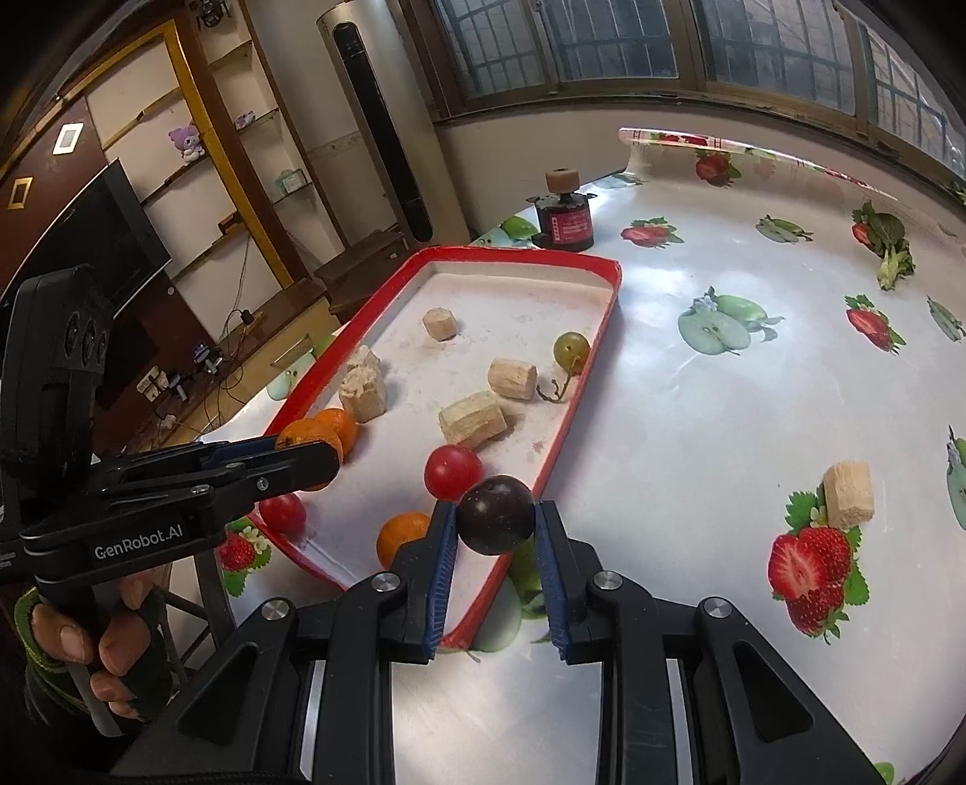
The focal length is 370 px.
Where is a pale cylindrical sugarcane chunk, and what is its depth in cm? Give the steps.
Location: (471, 421)
Opposite edges: (443, 435), (500, 408)
Size in the image = √((500 − 443)² + (435 − 408)²) = 63 px
Real size ≈ 3.7 cm
Depth = focal length × real size ÷ size in the image = 370 × 3.7 ÷ 63 = 21.7 cm
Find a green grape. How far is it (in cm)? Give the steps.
Location: (572, 350)
Opposite edges: (562, 367), (579, 333)
Size in the image = √((579 − 562)² + (367 − 333)²) = 38 px
Real size ≈ 2.6 cm
Depth = focal length × real size ÷ size in the image = 370 × 2.6 ÷ 38 = 25.3 cm
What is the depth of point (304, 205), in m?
1.58
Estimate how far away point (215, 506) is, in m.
0.09
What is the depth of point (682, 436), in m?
0.20
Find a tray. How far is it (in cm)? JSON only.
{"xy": [511, 301], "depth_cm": 31.2}
